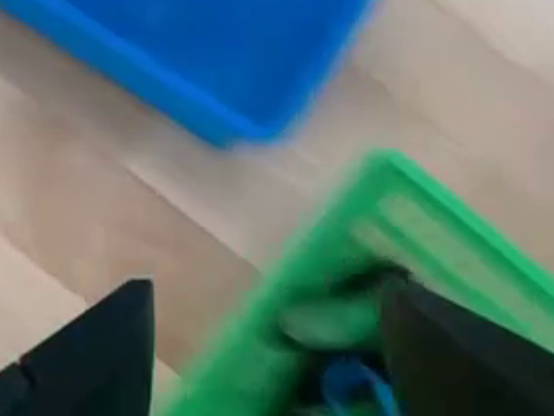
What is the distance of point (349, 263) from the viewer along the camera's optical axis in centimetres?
23.6

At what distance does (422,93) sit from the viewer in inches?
10.72

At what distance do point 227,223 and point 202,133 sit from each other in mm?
35

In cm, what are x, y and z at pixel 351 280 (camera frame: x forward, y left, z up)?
(23.0, -2.6, -2.6)

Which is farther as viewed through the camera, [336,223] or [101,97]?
[101,97]

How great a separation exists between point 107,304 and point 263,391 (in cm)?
14.7

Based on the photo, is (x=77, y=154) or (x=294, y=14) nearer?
(x=77, y=154)

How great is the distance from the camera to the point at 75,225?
22.8 cm

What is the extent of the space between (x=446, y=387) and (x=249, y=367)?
148mm

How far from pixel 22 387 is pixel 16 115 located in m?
0.19

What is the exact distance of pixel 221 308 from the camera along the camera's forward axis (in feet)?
0.76

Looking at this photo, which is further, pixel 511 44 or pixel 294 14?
pixel 511 44

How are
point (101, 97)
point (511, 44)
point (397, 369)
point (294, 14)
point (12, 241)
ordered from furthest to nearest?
point (511, 44), point (294, 14), point (101, 97), point (12, 241), point (397, 369)

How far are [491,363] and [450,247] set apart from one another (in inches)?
5.34

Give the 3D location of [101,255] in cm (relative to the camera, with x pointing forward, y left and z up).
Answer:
(22.7, 6.4, -1.7)

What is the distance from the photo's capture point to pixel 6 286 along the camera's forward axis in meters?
0.22

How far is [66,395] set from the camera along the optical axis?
64 millimetres

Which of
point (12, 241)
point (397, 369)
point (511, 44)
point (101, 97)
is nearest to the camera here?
point (397, 369)

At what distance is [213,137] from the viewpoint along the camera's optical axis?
23.4cm

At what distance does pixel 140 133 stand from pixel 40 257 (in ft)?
0.20

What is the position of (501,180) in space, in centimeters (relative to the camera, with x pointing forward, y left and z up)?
(27.0, -9.0, 1.1)

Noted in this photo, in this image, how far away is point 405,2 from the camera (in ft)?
0.93

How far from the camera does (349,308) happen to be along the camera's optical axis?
0.720 feet
